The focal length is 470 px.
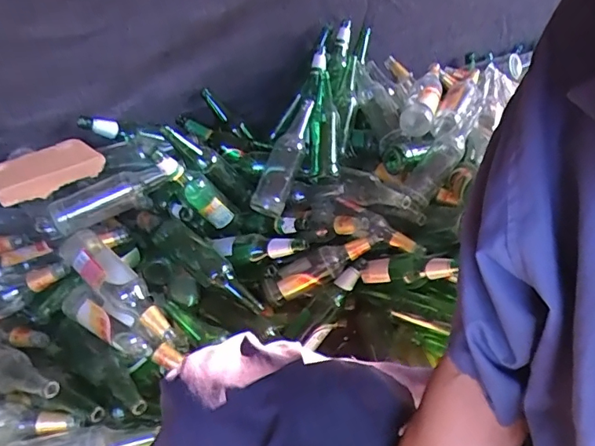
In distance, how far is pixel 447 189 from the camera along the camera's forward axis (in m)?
1.014

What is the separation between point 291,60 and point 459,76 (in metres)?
0.449

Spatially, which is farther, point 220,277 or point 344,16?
point 344,16

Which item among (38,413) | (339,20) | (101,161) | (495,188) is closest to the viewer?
(495,188)

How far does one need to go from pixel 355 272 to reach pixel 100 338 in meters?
0.489

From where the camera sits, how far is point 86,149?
96.5 centimetres

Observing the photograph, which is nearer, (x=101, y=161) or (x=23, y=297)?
(x=23, y=297)

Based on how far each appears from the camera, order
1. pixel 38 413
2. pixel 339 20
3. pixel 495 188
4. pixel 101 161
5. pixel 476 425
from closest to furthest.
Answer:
pixel 495 188
pixel 476 425
pixel 38 413
pixel 101 161
pixel 339 20

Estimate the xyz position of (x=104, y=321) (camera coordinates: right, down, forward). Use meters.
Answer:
(-0.332, 0.170, 0.804)

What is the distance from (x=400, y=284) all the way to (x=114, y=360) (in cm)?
54.9

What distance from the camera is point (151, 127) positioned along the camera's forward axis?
3.549 feet

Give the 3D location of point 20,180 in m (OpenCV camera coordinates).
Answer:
(-0.512, -0.079, 0.864)

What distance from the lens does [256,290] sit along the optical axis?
979 mm

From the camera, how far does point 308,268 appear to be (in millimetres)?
963

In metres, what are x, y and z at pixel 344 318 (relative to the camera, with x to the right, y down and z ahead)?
(0.098, 0.201, 0.982)

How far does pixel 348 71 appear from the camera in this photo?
1.155m

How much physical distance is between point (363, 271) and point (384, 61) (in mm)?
597

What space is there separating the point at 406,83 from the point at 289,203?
18.02 inches

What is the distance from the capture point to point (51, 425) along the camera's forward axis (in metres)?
0.774

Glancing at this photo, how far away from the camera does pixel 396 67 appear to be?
1167 mm

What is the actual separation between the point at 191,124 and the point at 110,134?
176 millimetres

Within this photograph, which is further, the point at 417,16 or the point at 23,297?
the point at 417,16

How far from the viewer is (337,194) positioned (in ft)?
3.223
